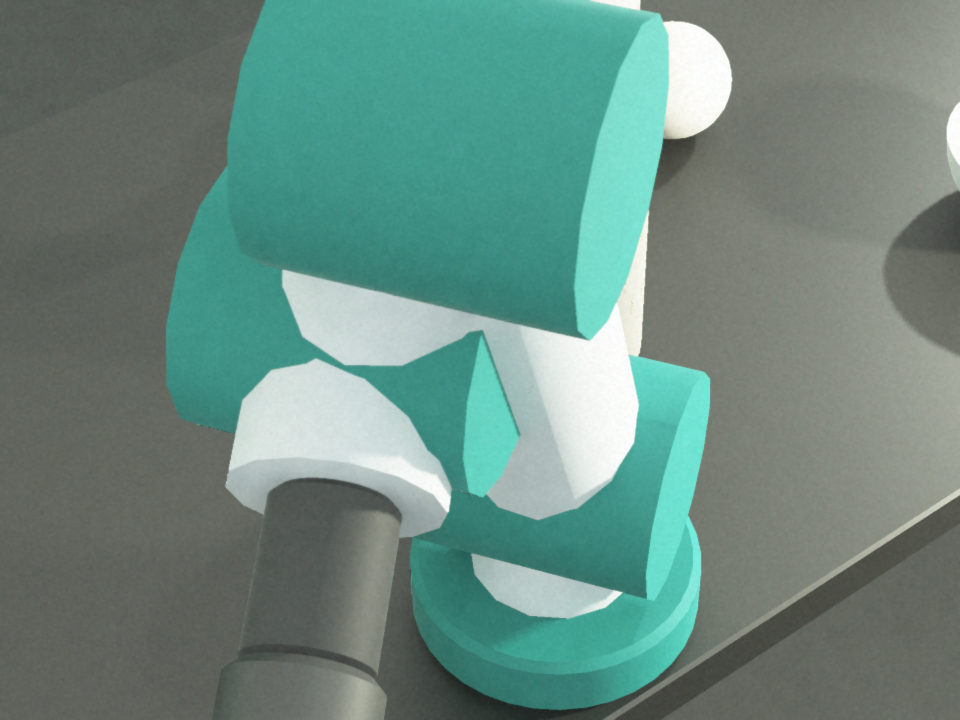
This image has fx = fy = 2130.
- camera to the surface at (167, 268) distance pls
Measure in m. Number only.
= 1.203
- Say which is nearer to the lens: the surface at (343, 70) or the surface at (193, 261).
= surface at (343, 70)
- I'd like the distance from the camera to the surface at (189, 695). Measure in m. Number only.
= 0.995
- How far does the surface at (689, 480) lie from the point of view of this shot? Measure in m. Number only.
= 0.975
